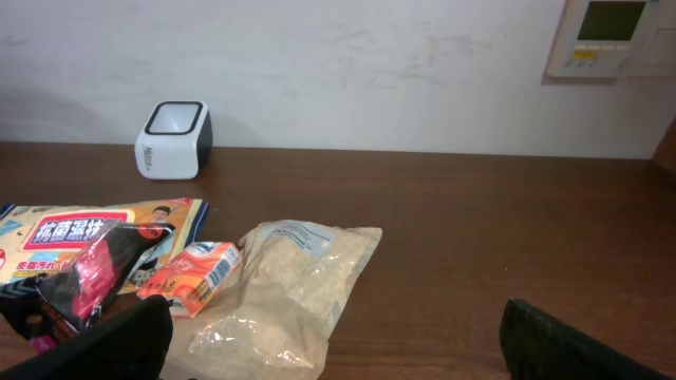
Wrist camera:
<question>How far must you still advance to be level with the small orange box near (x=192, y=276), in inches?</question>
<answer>6.0</answer>
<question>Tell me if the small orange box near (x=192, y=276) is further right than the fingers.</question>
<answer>No</answer>
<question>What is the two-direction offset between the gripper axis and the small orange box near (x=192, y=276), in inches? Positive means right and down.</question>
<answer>[-4.6, 4.3]</answer>
